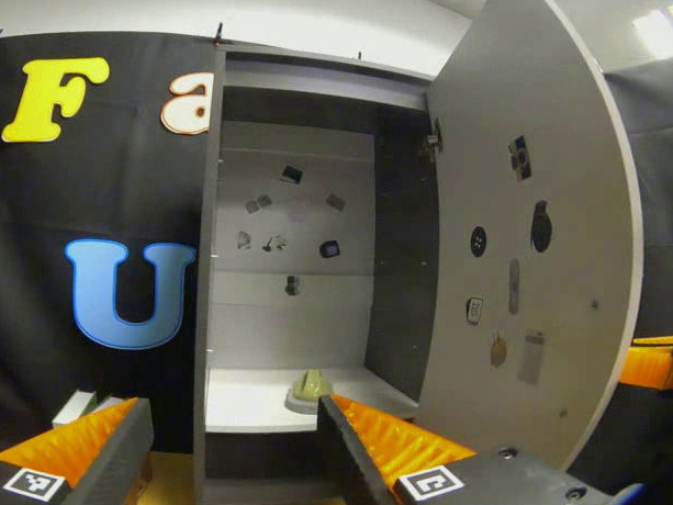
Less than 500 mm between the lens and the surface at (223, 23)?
no
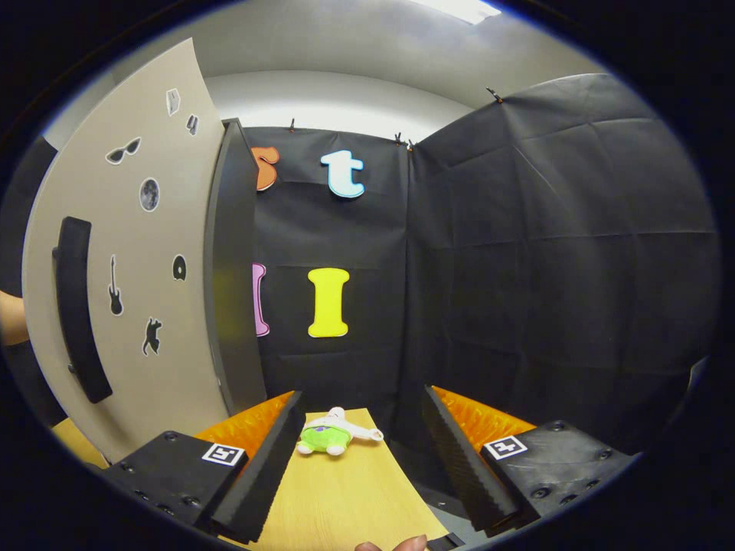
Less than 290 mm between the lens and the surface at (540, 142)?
no
